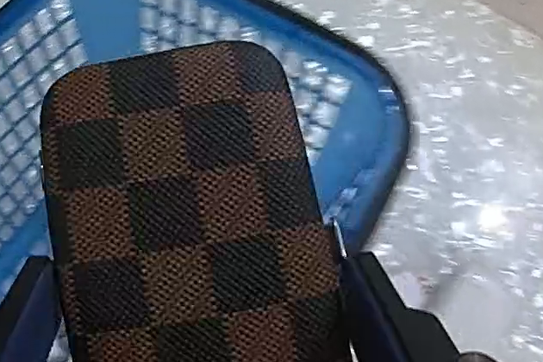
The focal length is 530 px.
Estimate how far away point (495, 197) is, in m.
0.334
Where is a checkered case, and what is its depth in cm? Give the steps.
Pixel: (199, 264)
Opposite edges: (60, 301), (340, 250)
Span in pixels = √((340 - 60)² + (301 - 250)²) = 285 px
True span ≈ 6.3 cm
Distance = focal length × true span / span in pixels = 530 × 6.3 / 285 = 11.7 cm
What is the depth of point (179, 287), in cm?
10.9
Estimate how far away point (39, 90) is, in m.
0.263
